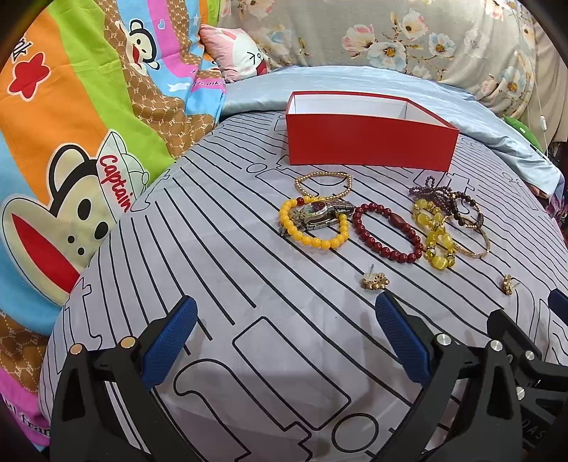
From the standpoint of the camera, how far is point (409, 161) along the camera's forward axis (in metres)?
0.236

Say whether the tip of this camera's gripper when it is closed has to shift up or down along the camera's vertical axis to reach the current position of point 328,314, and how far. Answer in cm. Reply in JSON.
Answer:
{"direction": "down", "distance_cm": 1.8}

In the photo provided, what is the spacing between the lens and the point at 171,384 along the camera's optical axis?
0.321 ft

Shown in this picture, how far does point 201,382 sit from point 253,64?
1.130 meters

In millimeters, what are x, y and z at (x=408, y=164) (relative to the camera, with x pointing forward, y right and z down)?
(239, 160, -85)

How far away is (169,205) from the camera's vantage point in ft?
0.738

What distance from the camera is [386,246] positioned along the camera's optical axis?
6.44 inches

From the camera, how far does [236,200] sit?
218 mm

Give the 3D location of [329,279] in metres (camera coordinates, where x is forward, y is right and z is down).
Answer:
(0.148, 0.032, 0.034)

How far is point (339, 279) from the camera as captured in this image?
14.7 centimetres

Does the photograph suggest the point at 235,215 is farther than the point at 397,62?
No

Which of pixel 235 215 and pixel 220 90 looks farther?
pixel 220 90

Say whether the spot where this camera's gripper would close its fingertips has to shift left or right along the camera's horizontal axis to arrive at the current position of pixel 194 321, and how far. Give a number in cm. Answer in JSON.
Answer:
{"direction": "left", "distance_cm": 5.1}

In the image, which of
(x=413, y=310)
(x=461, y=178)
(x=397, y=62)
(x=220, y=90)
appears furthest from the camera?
(x=397, y=62)

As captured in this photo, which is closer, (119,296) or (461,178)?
(119,296)

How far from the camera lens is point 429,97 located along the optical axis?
1.733 ft

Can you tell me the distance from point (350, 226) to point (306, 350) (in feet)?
0.361

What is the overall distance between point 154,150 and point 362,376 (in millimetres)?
401

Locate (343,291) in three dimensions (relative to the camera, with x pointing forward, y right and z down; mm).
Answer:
(140, 40, 41)

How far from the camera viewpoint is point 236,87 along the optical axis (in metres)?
0.610

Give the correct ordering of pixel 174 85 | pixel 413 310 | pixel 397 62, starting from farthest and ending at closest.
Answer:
pixel 397 62, pixel 174 85, pixel 413 310

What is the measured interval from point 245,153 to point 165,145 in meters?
0.196

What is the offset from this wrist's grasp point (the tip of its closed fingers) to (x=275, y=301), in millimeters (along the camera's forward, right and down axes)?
(9, -5, 12)

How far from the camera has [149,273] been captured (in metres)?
0.161

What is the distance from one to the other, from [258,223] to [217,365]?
0.123 m

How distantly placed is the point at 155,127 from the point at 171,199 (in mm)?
246

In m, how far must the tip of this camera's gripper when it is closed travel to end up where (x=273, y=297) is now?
0.017
